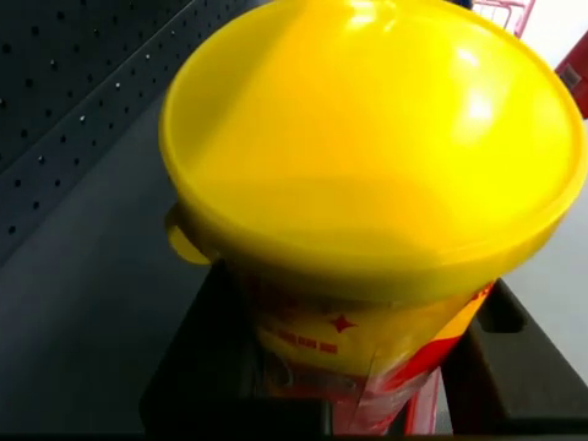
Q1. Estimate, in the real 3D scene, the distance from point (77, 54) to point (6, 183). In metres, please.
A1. 0.121 metres

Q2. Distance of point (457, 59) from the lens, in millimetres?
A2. 66 millimetres

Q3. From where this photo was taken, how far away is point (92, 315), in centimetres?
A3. 27.6 centimetres

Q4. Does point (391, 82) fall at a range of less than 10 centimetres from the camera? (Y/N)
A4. Y

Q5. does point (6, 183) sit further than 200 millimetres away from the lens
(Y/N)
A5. Y

